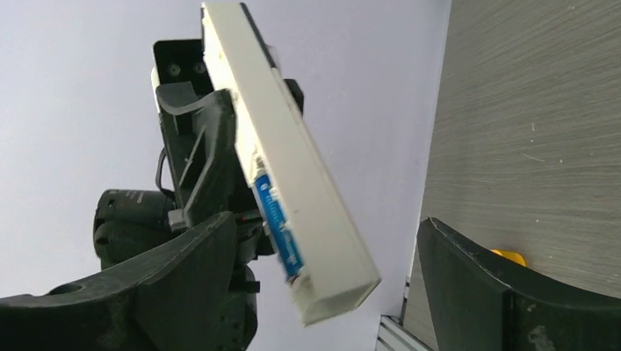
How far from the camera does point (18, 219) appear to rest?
2.071 ft

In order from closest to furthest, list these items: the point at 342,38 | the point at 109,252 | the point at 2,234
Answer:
1. the point at 109,252
2. the point at 2,234
3. the point at 342,38

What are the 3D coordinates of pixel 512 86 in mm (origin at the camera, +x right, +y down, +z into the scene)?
(281, -124, 511)

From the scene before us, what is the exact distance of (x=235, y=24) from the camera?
176 millimetres

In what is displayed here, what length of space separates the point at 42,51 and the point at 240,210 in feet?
2.048

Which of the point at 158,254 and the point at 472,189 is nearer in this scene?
the point at 158,254

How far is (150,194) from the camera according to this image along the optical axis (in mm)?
304

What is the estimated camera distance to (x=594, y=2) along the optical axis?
1.332 feet

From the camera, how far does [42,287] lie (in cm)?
63.4

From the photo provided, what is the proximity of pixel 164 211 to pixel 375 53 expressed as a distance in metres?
0.606

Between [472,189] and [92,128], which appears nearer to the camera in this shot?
[472,189]

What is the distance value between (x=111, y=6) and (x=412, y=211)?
2.188ft

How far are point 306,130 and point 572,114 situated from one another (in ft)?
1.303

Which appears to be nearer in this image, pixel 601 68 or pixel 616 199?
pixel 616 199

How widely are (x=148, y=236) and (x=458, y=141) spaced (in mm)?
498

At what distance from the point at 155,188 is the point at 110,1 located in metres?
0.328

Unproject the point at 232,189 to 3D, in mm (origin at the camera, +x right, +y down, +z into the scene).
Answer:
(-39, 7, 192)

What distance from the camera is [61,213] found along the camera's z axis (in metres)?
0.644

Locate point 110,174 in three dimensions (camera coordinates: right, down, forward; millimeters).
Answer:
(-337, -2, 661)

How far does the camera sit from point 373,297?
0.757 meters

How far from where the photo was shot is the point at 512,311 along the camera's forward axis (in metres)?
0.070

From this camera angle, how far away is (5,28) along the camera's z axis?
638 millimetres

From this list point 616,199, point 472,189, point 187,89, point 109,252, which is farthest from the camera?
point 472,189
